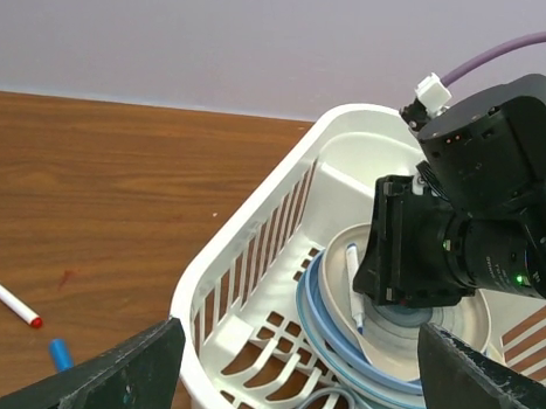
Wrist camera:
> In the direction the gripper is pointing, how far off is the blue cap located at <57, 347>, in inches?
4.9 in.
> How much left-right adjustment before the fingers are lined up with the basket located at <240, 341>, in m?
Left 0.065 m.
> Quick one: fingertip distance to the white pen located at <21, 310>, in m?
0.368 m.
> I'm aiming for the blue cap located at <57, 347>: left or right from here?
Left.
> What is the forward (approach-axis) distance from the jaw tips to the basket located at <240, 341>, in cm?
13.3 cm.
